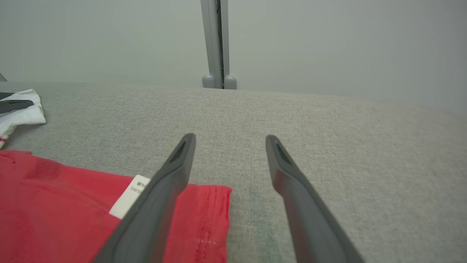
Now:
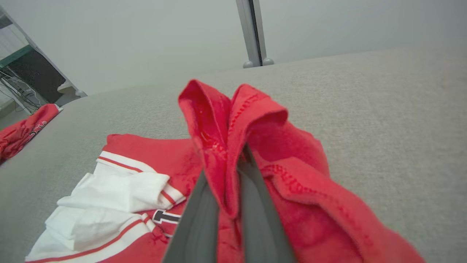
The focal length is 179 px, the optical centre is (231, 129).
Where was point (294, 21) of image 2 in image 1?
[263, 39]
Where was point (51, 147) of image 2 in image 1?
out of view
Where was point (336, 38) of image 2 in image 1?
[305, 68]
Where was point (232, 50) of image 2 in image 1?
[190, 57]
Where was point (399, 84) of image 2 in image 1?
[380, 160]
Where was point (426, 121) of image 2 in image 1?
[419, 237]
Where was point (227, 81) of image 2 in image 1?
[158, 104]
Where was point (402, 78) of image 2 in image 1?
[383, 150]
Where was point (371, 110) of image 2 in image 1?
[346, 204]
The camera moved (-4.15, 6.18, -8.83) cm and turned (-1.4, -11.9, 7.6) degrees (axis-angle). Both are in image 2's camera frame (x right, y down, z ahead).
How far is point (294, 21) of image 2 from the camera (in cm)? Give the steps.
Same point in image 1: (263, 39)
Lens distortion: small
Without the rotation = (263, 39) rotated by (1.4, 11.9, -7.6) degrees = (290, 22)
Shift in x = 290 - 294 = -4 px, too small to triangulate
Depth ~ 51.3 cm
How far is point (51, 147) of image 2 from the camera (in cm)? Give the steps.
Same point in image 1: out of view, so can't triangulate
Depth ~ 34.3 cm
